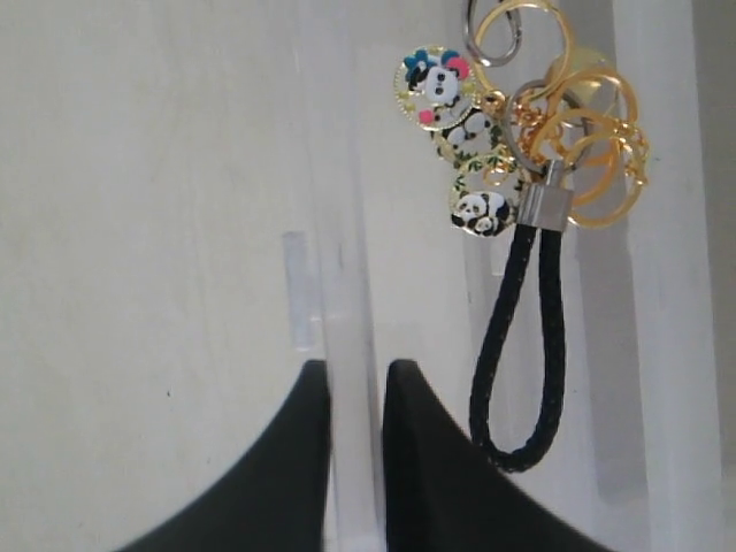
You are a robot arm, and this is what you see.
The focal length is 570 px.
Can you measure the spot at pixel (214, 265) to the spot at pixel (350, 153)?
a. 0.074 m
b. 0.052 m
a
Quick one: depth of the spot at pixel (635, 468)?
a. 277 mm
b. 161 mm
a
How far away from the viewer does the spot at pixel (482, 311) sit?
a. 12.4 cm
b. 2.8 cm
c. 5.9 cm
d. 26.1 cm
d
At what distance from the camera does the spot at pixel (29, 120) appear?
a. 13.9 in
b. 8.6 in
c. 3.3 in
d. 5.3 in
b
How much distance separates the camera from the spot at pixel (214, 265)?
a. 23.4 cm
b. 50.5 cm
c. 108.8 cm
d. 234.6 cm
a
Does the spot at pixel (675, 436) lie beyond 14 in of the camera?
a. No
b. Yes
a
